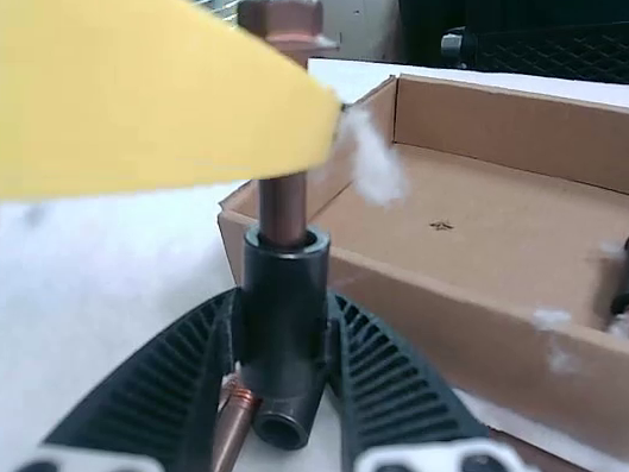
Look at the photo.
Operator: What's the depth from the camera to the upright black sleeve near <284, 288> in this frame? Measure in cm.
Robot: I'd estimate 11.7 cm.
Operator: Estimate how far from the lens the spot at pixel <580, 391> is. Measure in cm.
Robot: Looks like 16.1 cm.
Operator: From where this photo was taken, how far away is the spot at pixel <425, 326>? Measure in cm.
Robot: It's about 18.2 cm away.
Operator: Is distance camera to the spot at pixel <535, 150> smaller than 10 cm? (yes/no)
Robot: no
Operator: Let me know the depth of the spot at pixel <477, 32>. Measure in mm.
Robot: Maybe 687 mm.
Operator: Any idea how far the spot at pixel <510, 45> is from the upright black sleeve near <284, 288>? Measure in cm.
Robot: That's roughly 64.8 cm.
